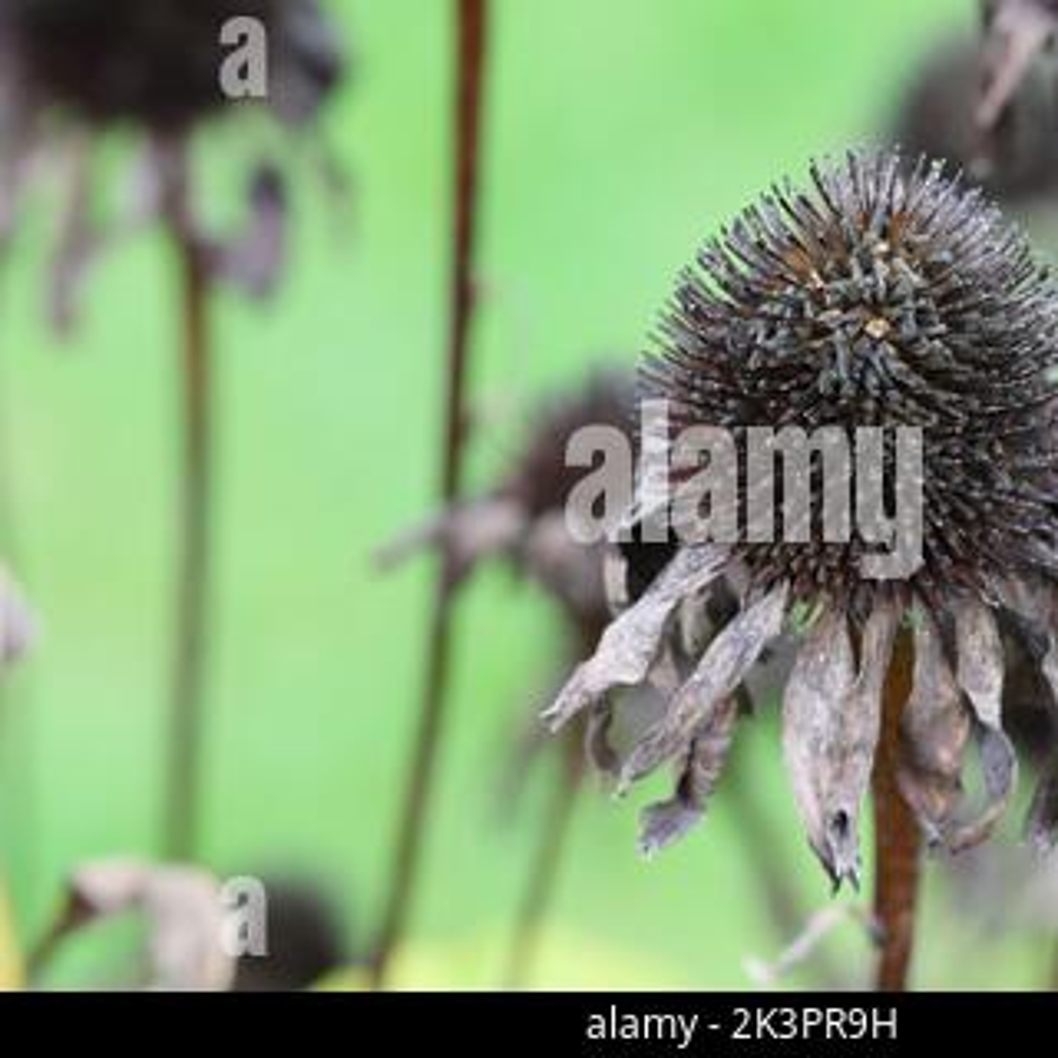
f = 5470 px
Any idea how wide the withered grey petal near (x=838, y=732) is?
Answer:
0.006 m.
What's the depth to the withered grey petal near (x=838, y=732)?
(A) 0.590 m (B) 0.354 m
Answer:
(B) 0.354 m
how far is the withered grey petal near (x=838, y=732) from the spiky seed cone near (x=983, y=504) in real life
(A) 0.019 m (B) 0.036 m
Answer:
(A) 0.019 m
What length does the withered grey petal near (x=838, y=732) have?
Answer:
0.017 m.
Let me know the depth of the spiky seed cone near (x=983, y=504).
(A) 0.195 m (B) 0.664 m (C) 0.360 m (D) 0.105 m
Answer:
(C) 0.360 m
